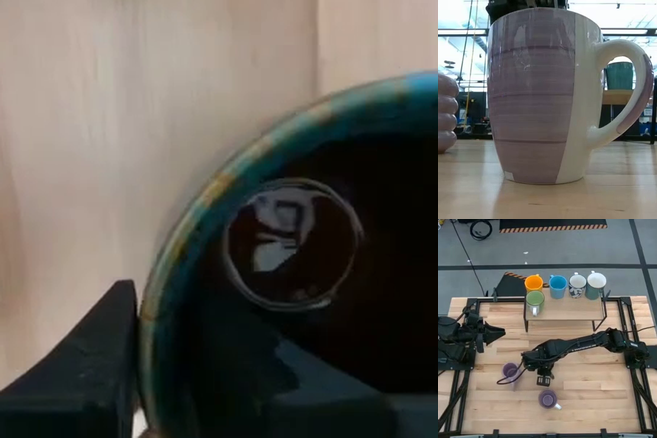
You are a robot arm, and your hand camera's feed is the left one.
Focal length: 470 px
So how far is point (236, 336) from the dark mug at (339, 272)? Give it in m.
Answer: ~0.107 metres
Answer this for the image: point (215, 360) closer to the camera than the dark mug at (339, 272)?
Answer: yes
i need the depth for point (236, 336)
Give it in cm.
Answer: Estimated at 7.9 centimetres.
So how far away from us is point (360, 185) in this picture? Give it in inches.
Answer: 6.8 inches, roughly.
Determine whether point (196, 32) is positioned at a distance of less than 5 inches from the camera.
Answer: no
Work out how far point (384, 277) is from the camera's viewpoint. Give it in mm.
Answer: Somewhere near 163 millimetres.
